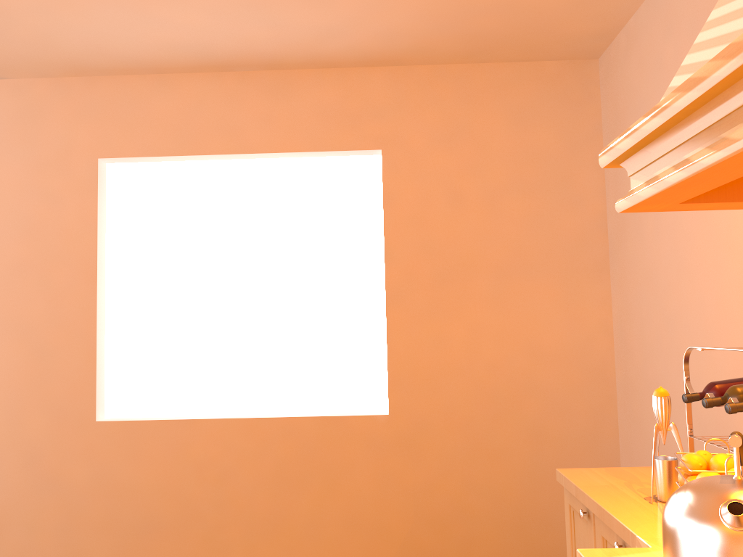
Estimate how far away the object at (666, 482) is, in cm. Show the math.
Opposite edges: (664, 455), (666, 502)
Real size ≈ 11.9 cm
Size in the image = √((666 − 664)² + (502 − 455)²) = 47 px
Focal length ≈ 640 px
Distance from the camera = focal length × real size ÷ size in the image = 640 × 11.9 ÷ 47 = 162.0 cm
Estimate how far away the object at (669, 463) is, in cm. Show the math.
Opposite edges: (665, 389), (664, 502)
Real size ≈ 29.1 cm
Size in the image = √((665 − 664)² + (502 − 389)²) = 113 px
Distance from the camera = focal length × real size ÷ size in the image = 640 × 29.1 ÷ 113 = 164.8 cm
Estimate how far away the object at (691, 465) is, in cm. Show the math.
Opposite edges: (679, 464), (707, 464)
Real size ≈ 6.5 cm
Size in the image = 707 − 679 = 28 px
Distance from the camera = focal length × real size ÷ size in the image = 640 × 6.5 ÷ 28 = 148.6 cm
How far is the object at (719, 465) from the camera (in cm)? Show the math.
Opposite edges: (708, 464), (734, 464)
Real size ≈ 5.7 cm
Size in the image = 734 − 708 = 26 px
Distance from the camera = focal length × real size ÷ size in the image = 640 × 5.7 ÷ 26 = 140.3 cm
